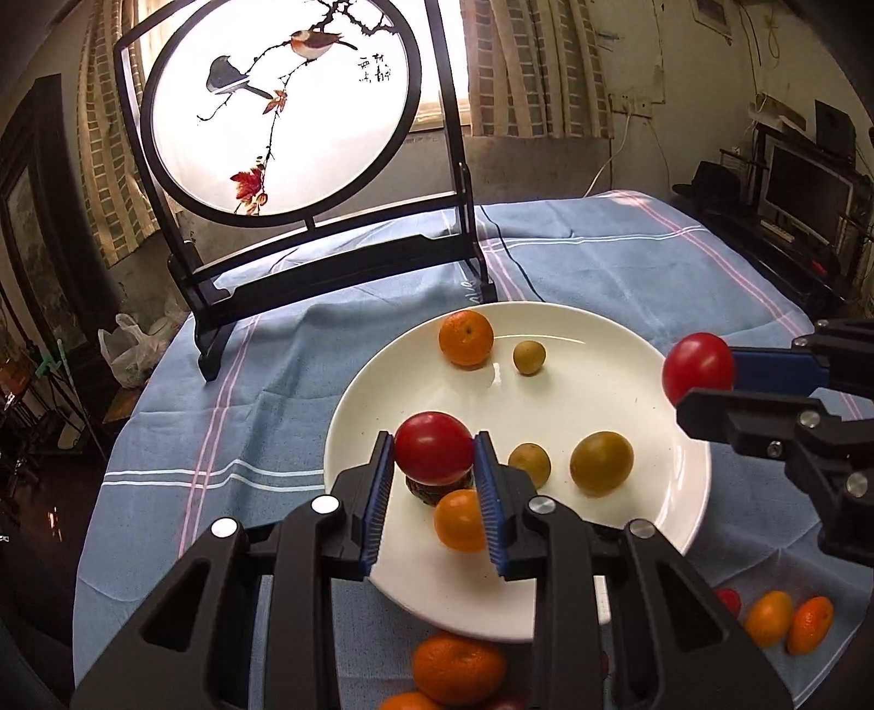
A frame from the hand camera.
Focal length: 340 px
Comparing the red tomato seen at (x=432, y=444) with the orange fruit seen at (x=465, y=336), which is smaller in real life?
the red tomato
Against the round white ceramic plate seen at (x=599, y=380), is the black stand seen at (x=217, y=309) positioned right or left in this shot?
left
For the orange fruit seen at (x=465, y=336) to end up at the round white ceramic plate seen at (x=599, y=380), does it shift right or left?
right
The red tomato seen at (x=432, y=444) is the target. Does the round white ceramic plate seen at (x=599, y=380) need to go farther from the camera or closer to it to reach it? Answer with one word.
closer
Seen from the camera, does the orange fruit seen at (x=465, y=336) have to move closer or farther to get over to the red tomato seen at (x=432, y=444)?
closer
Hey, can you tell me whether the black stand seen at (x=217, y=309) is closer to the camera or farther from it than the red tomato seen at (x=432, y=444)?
farther
